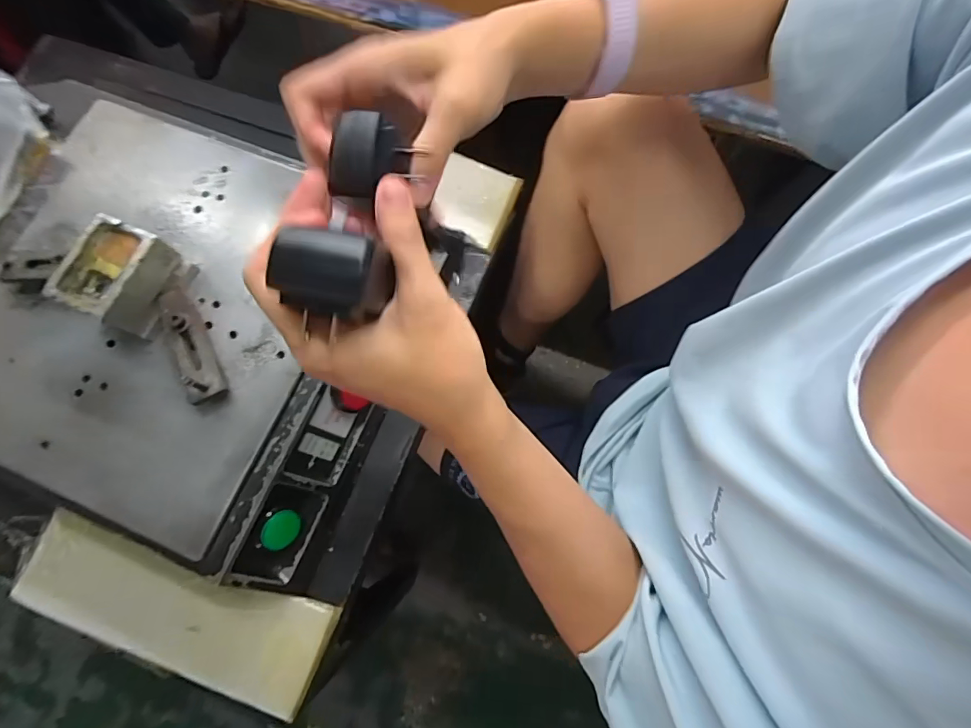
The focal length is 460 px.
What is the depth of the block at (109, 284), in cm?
39.7
